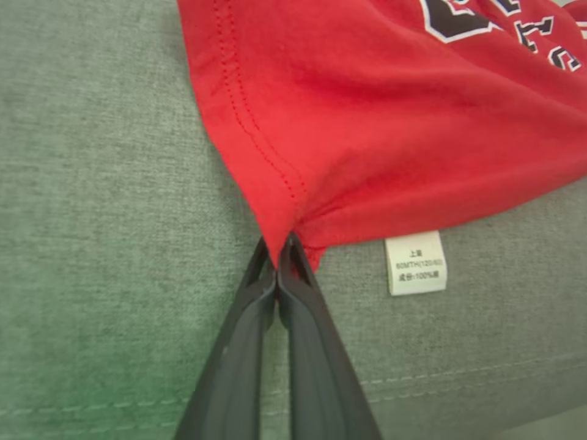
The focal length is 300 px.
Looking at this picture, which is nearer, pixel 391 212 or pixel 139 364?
pixel 139 364

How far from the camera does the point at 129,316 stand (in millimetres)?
80

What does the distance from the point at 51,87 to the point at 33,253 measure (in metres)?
0.054

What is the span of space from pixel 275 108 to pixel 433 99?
7.2cm

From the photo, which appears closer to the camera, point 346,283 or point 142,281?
point 142,281

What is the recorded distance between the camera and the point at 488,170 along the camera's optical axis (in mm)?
138

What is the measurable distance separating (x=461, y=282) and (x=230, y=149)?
0.344 feet

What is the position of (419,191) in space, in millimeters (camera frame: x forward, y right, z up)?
(125, 50, 12)

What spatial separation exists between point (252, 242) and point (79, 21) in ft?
0.339

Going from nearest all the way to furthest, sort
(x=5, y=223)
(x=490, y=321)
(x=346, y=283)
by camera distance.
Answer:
1. (x=5, y=223)
2. (x=346, y=283)
3. (x=490, y=321)

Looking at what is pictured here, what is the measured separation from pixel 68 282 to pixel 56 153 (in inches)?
1.53

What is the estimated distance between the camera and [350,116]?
0.121 m

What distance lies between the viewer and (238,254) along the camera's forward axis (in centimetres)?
9.3

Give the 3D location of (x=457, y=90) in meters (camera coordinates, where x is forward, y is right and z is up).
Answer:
(0.136, 0.073, 0.058)

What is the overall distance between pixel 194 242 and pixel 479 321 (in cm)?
11.5

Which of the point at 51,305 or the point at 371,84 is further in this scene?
the point at 371,84

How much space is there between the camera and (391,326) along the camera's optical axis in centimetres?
11.0

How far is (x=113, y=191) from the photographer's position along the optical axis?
0.085 metres

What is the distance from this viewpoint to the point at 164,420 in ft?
0.268

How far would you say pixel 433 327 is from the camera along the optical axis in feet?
0.385

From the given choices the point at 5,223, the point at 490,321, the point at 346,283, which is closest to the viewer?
the point at 5,223

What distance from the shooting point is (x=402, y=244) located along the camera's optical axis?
0.391 ft

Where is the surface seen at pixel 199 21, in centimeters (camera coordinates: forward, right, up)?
(10.7, -3.5, 7.5)
